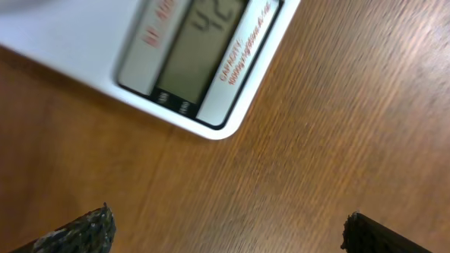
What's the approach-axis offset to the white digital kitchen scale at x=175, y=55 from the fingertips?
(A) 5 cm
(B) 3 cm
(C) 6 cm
A
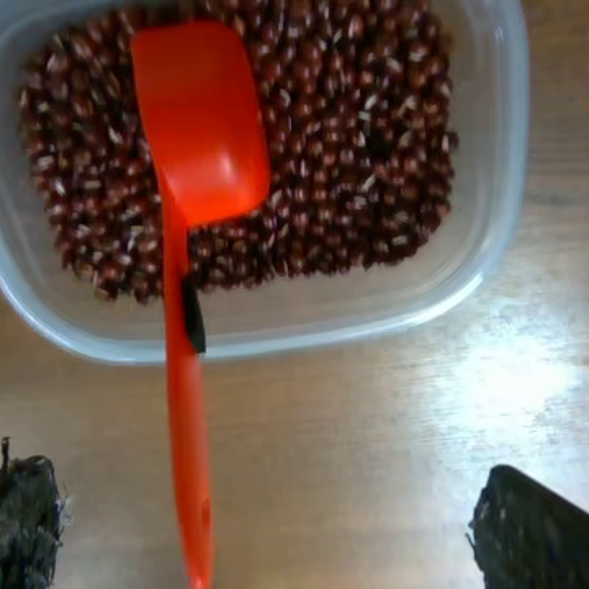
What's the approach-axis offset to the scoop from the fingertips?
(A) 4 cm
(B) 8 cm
B
